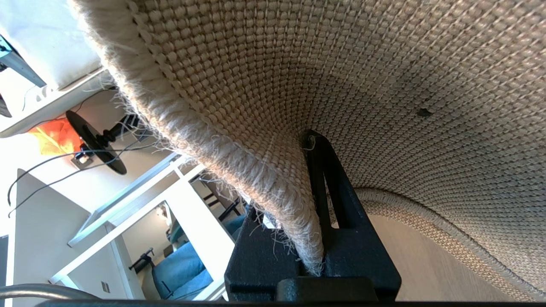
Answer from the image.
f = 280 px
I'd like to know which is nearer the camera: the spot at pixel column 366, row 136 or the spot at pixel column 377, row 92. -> the spot at pixel column 377, row 92
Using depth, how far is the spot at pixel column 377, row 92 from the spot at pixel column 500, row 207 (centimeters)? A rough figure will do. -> 9cm
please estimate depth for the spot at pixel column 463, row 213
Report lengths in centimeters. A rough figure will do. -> 16cm
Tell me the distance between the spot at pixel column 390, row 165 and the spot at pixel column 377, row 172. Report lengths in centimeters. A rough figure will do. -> 1cm
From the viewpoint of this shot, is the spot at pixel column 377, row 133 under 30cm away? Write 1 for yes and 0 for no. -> 1
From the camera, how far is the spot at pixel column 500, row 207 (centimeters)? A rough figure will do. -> 15cm
